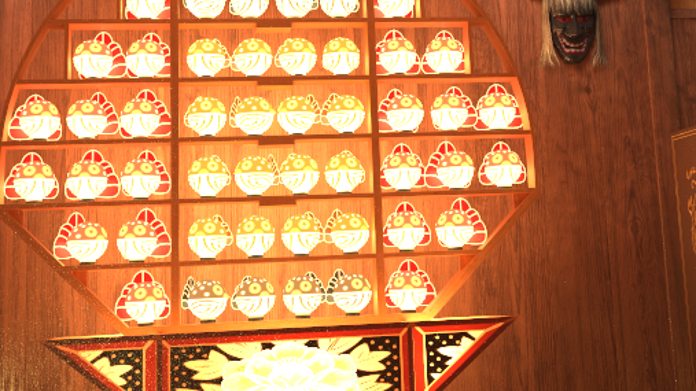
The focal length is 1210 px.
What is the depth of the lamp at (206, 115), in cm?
445.7
